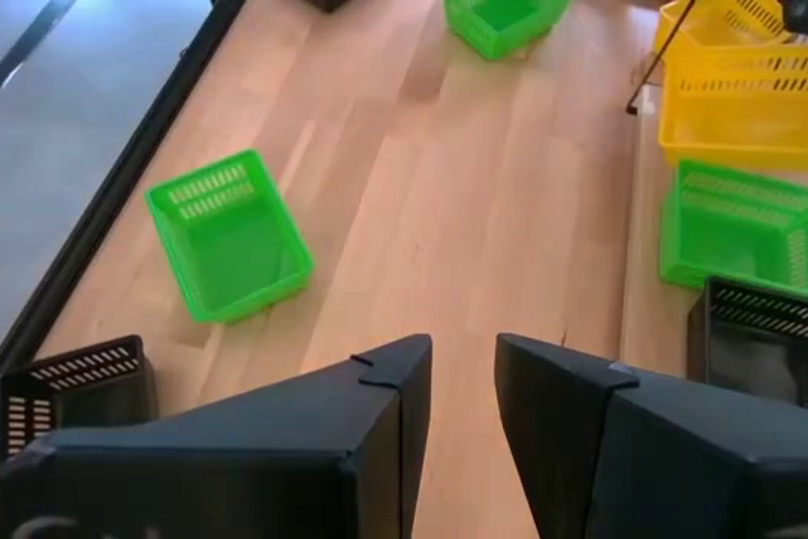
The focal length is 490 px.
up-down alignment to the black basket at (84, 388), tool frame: Down 0.186 m.
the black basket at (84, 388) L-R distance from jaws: Left 0.309 m.
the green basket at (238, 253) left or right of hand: Left.
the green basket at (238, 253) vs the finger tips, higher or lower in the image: Higher.
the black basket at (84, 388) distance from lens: 0.426 m.
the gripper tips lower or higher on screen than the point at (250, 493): Higher.
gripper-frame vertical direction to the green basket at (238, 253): Down.
